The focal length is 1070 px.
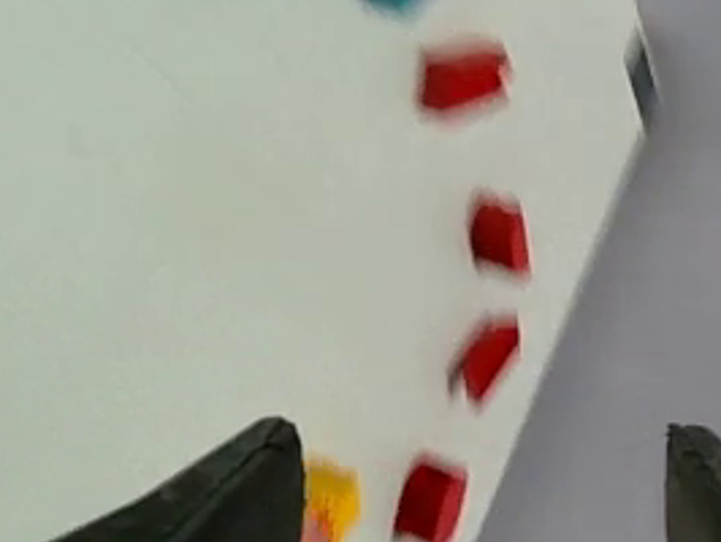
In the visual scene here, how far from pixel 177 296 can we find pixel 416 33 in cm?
19.5

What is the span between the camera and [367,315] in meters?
0.605

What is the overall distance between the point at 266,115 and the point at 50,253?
12.3 cm

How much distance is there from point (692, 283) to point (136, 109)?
677mm

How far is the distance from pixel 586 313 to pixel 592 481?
0.518 ft

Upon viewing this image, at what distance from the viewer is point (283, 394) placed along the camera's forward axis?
55.3 centimetres

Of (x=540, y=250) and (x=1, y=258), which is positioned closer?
(x=1, y=258)

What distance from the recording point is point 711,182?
981mm

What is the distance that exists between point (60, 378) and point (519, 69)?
0.378 m

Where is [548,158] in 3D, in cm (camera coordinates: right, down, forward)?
(13.9, -8.2, 77.5)

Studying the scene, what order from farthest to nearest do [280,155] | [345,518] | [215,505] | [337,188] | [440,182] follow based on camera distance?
[440,182], [345,518], [337,188], [280,155], [215,505]

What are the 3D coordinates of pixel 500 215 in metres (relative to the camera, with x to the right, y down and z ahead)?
(0.090, -0.035, 0.675)

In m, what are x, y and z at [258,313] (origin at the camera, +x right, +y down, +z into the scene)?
(-0.046, 0.020, 0.511)

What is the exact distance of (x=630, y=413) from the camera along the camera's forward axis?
939 millimetres

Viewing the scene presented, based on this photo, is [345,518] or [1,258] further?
[345,518]

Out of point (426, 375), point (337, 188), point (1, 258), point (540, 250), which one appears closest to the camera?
point (1, 258)

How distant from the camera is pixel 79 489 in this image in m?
0.441

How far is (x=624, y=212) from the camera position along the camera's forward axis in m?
1.002

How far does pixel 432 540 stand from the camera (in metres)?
0.729

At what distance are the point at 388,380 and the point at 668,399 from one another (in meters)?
0.381

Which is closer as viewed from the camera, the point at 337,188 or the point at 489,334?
the point at 337,188

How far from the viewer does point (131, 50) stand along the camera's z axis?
1.292 feet

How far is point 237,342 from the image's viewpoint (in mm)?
503
